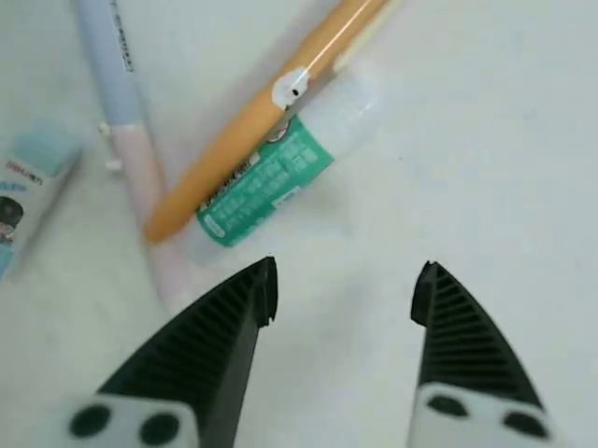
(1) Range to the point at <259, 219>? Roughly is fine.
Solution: About 15 centimetres.
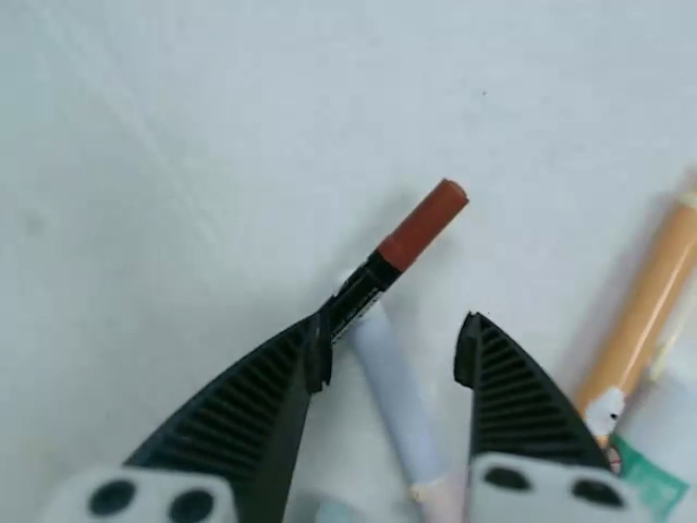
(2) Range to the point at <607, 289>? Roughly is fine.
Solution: About 14 centimetres.
